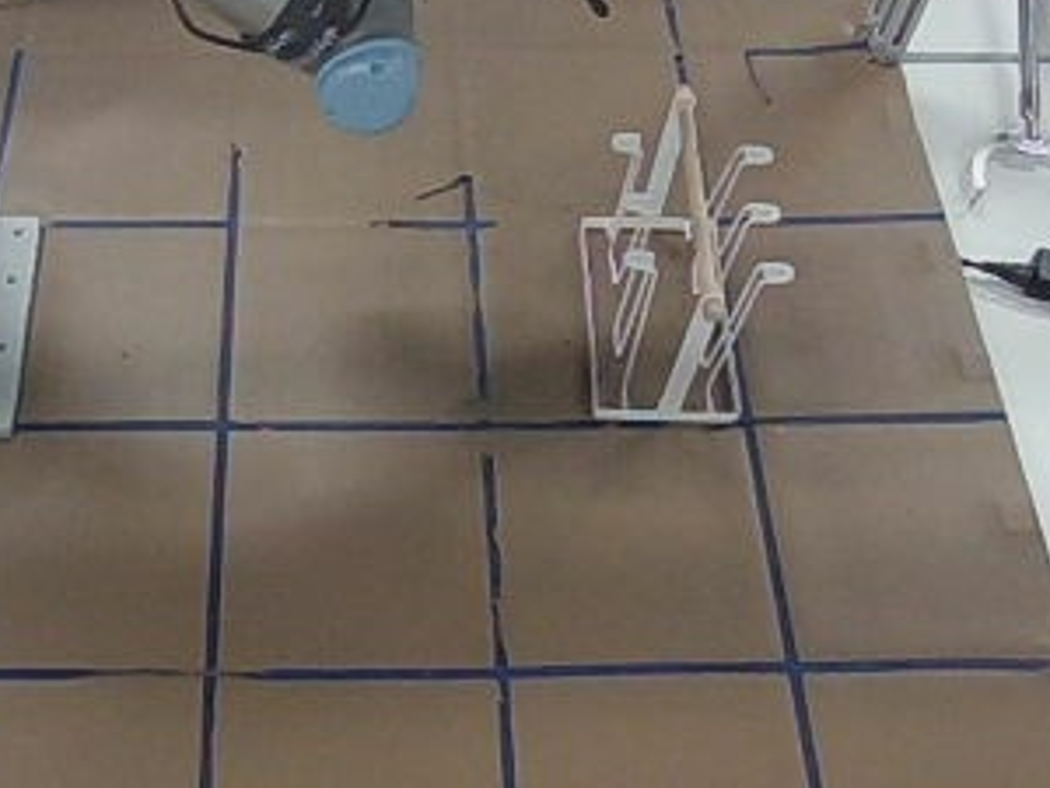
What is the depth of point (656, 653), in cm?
106.6
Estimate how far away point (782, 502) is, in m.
1.136
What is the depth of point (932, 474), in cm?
114.7
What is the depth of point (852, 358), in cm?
121.2
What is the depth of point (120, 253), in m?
1.279
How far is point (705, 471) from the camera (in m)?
1.150
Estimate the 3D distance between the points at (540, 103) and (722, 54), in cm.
21.2
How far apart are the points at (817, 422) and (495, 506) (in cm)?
31.0
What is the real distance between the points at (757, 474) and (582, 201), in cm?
34.2
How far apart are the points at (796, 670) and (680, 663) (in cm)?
9.4
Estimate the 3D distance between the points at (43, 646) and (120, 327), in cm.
32.9
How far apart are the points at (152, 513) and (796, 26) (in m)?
0.904
